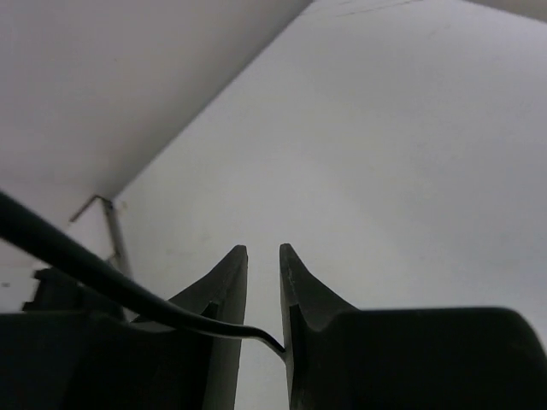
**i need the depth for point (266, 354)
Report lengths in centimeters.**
about 41.1 centimeters

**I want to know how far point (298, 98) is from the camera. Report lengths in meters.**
about 0.578 meters

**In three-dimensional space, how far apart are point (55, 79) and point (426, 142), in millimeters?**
about 653 millimeters

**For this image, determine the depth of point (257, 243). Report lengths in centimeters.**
about 49.2 centimeters

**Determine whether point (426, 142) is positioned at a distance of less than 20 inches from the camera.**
yes

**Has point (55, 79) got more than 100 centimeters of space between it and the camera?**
no

